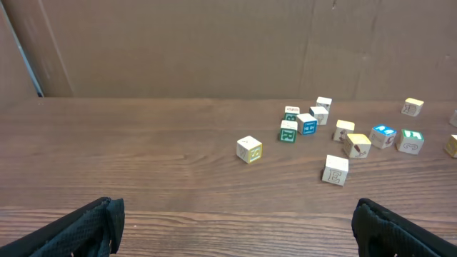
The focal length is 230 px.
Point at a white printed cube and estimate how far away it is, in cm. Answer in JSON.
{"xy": [248, 145], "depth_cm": 38.0}
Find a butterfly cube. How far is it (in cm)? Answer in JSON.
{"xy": [383, 134], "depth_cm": 40.9}
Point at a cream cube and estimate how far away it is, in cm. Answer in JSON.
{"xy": [345, 126], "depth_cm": 43.2}
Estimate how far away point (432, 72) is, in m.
0.574
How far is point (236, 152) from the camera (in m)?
0.415
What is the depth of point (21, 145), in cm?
43.3
